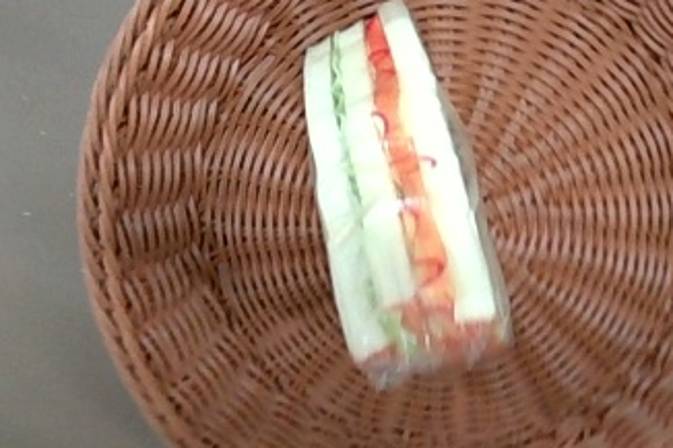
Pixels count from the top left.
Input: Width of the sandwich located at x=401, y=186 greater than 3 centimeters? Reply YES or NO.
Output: YES
